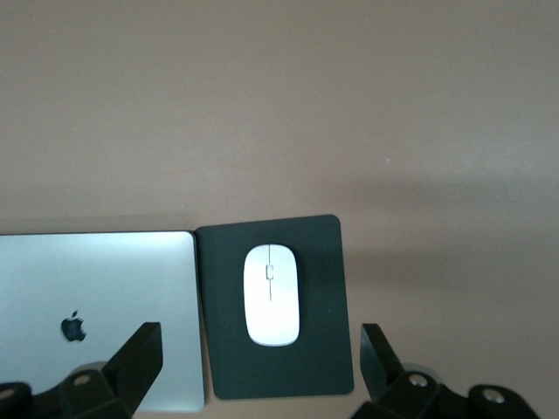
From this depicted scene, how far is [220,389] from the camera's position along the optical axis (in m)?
0.39

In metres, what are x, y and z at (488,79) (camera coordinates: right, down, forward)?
(0.212, -0.137, 0.344)

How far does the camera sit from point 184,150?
1.222 feet

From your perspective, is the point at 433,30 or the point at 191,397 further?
the point at 191,397

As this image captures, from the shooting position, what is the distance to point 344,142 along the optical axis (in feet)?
1.18

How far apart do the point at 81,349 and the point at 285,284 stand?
0.832 ft

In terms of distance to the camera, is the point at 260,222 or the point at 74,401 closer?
the point at 74,401

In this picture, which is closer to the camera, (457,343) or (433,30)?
(433,30)

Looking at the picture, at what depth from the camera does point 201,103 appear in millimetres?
367

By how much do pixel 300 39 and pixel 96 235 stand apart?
30.9 cm

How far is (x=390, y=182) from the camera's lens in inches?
14.18

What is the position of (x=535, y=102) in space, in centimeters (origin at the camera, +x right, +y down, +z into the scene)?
(25.9, -11.3, 34.3)

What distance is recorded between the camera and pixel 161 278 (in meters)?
0.38

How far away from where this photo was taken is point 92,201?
385 millimetres

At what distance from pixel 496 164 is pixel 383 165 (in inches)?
4.62

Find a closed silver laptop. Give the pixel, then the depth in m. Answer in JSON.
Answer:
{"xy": [96, 297], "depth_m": 0.383}

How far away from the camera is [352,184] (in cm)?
36.3

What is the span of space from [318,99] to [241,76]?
0.282 ft
